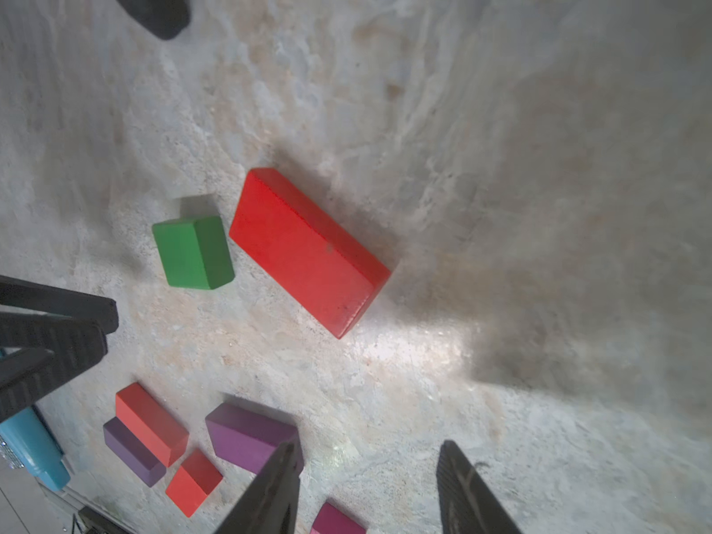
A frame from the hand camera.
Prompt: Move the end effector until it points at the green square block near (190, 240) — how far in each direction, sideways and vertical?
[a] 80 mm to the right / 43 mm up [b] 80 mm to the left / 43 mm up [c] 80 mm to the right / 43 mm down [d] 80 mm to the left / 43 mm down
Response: b

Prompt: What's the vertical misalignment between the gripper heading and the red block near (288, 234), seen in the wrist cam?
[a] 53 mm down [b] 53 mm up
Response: b

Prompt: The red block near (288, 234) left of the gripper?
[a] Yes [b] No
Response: a

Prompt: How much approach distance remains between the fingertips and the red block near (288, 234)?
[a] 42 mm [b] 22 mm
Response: a

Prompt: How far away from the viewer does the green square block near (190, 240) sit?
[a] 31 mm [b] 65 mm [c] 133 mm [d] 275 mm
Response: c

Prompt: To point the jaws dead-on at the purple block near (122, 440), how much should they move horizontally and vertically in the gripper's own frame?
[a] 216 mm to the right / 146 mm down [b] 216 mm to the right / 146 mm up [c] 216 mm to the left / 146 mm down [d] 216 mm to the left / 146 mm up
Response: c

